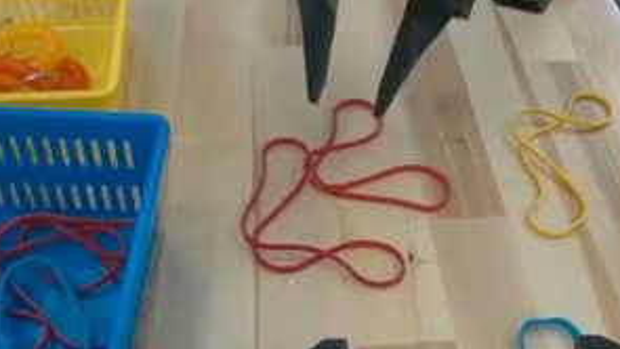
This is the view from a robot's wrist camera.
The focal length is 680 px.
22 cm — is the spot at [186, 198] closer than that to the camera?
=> no
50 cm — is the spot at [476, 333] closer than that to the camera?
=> yes
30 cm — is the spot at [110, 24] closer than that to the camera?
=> no
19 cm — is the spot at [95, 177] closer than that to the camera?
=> no
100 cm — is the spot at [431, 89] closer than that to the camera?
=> yes
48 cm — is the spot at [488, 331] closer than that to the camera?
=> yes
